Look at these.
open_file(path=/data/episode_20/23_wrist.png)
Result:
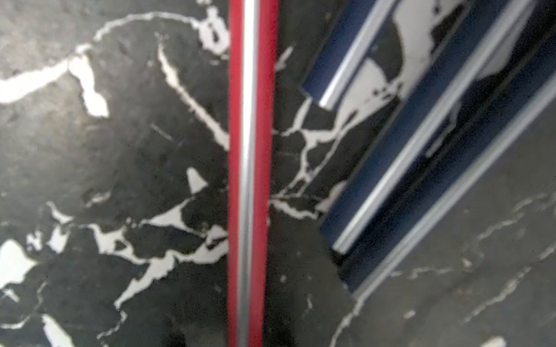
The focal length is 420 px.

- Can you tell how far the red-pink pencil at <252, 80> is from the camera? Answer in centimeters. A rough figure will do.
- 6 cm
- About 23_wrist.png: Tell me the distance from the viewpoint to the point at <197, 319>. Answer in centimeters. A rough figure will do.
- 9 cm
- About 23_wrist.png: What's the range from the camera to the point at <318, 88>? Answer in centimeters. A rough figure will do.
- 7 cm
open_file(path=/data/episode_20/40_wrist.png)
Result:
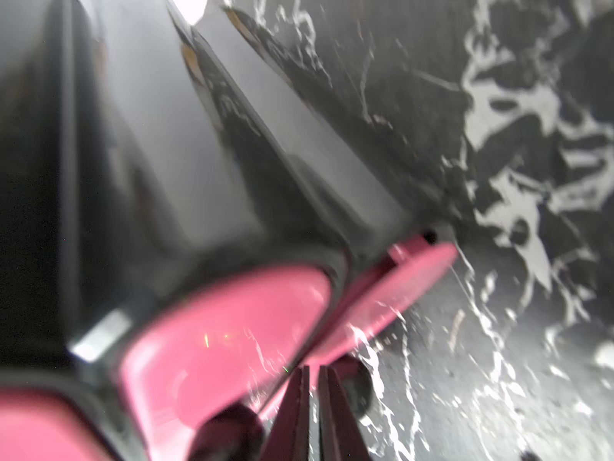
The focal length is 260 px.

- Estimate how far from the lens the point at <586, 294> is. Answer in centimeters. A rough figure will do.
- 8 cm
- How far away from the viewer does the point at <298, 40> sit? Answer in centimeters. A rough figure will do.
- 18 cm
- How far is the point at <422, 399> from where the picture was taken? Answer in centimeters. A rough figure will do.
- 13 cm
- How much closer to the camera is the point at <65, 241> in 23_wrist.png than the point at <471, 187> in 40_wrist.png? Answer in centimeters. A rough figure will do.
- 2 cm
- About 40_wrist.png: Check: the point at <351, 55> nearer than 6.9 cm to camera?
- No
